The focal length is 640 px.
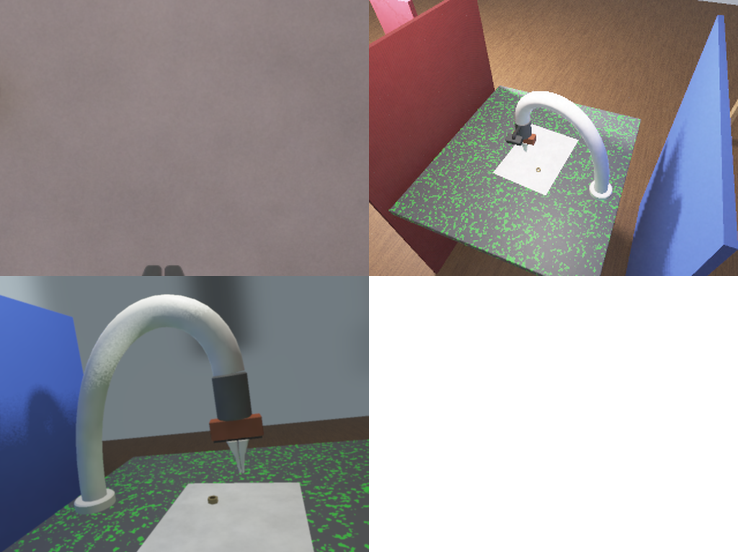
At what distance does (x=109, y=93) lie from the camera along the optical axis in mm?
216

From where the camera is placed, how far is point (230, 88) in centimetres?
21.7

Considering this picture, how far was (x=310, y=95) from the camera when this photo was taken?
0.718ft

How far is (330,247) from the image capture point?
0.771 ft

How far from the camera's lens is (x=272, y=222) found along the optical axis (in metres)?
0.231

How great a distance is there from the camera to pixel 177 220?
0.230 meters
